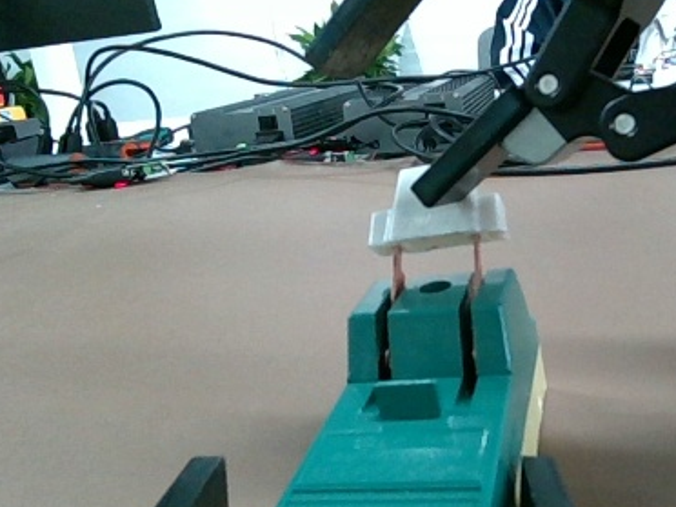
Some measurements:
the spot at (71, 313) vs the raised white lever @ (440, 226) farther: The spot at (71, 313)
depth reading for the spot at (606, 80): 16.2cm
far object the spot at (500, 375) vs the spot at (89, 242): The spot at (89, 242)
the spot at (128, 426) camera range: 24.6cm
the spot at (269, 480) depth estimate: 20.1cm
the spot at (269, 480)–the raised white lever @ (440, 226) distance: 8.6cm
the spot at (398, 469) camera depth: 14.0cm
